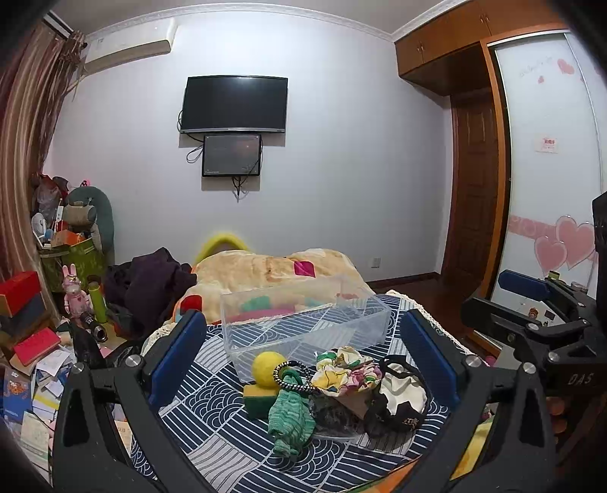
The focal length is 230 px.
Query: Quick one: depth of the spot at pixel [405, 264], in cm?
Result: 219.3 cm
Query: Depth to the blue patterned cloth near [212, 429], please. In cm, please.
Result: 20.9 cm
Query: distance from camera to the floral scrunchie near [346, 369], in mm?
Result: 217 mm
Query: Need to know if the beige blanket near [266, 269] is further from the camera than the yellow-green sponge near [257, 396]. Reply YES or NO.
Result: YES
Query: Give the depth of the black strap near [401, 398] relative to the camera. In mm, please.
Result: 238 mm
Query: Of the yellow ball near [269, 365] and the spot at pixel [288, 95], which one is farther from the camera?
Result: The spot at pixel [288, 95]
